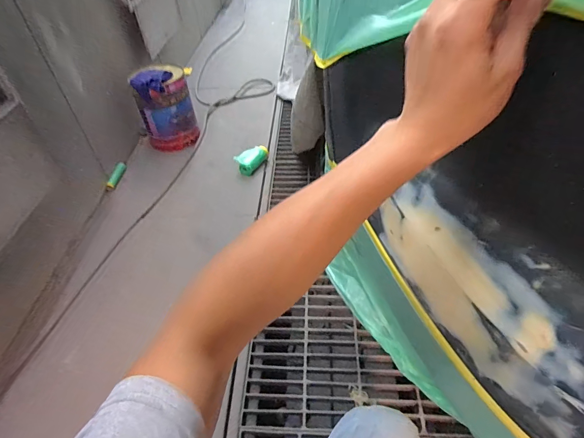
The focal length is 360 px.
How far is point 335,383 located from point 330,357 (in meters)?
0.073

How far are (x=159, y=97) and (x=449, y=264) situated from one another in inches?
58.89

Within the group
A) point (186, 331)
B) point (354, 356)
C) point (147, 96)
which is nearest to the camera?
point (186, 331)

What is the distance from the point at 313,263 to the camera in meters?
0.297

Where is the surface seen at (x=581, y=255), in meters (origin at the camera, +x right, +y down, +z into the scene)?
(0.245, 0.031, 0.305)

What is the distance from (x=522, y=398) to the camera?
35.9 cm

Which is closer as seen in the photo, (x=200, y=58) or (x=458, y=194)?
(x=458, y=194)

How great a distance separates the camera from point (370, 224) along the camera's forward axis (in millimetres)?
611

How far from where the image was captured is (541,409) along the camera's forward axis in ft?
1.130

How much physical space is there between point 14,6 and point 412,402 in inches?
60.29

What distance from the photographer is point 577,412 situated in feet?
1.036

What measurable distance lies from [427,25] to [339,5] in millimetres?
457

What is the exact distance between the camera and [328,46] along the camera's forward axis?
0.709 m

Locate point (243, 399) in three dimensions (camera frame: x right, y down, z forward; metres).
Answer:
(-0.130, 0.479, 0.943)

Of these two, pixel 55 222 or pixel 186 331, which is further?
pixel 55 222

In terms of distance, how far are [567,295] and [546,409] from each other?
0.117 metres

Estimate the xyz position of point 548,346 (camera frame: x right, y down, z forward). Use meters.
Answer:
(0.233, 0.116, 0.326)

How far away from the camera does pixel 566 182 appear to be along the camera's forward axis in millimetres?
308

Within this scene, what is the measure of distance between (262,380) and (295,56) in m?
1.880

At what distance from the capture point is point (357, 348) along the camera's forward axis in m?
1.046

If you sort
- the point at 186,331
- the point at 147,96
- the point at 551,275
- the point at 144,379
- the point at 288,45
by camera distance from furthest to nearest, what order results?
the point at 288,45 → the point at 147,96 → the point at 551,275 → the point at 186,331 → the point at 144,379

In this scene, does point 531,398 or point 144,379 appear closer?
point 144,379

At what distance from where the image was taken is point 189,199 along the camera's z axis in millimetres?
1613
